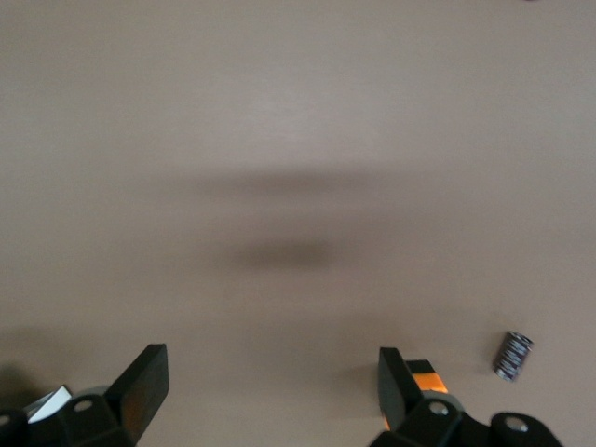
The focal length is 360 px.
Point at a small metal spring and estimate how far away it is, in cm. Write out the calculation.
Location: (512, 355)
Edges: (501, 377), (521, 334)
Apparent size = sqrt((521 - 501)^2 + (377 - 334)^2) = 47 px
Physical size: about 6.6 cm
Distance = focal length * physical size / apparent size = 360 * 6.6 / 47 = 50.6 cm
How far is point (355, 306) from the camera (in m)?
0.492
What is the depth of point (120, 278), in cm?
47.9
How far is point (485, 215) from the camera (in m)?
0.465
